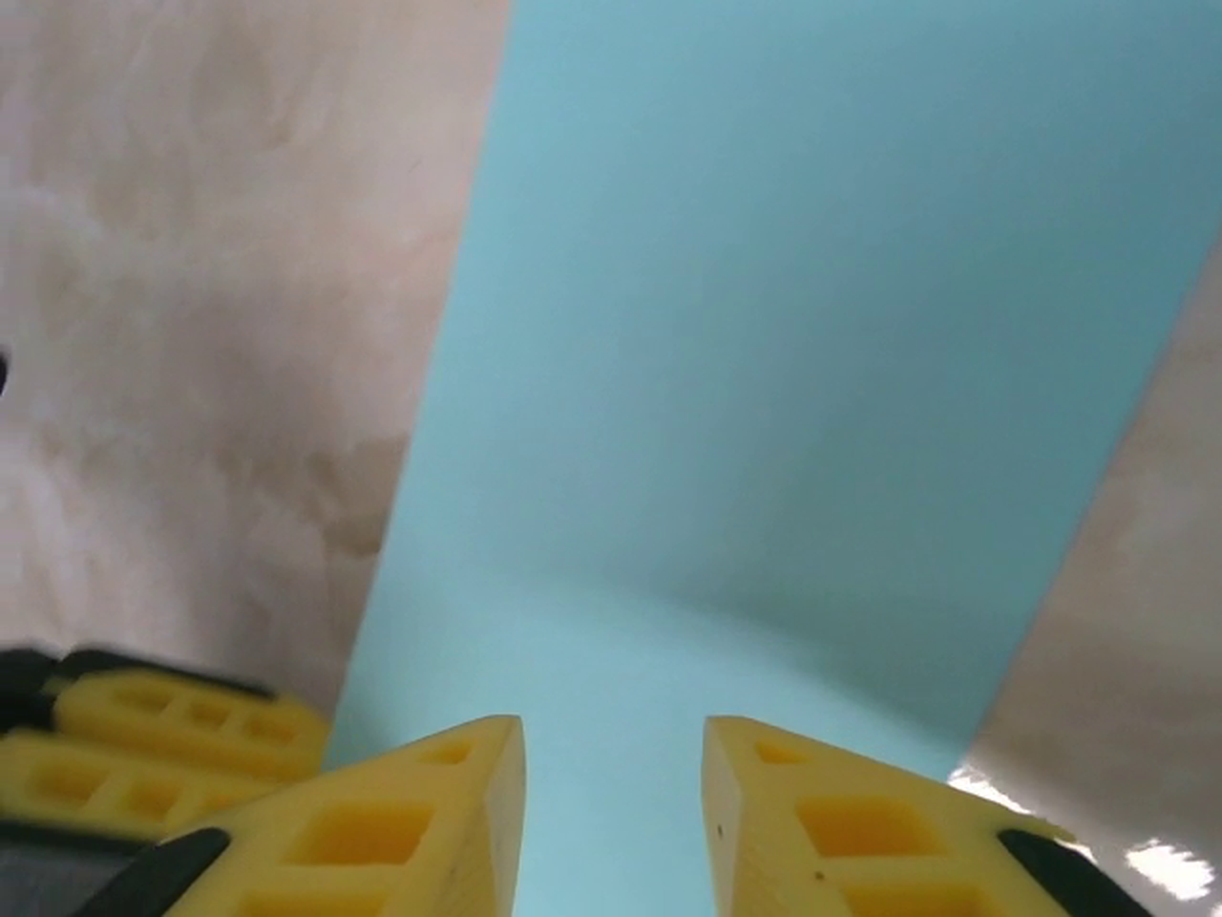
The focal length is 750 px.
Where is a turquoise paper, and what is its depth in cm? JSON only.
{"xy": [825, 277], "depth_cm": 9.9}
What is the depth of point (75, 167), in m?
0.20
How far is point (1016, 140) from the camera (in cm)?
8.5
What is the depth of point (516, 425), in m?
0.13
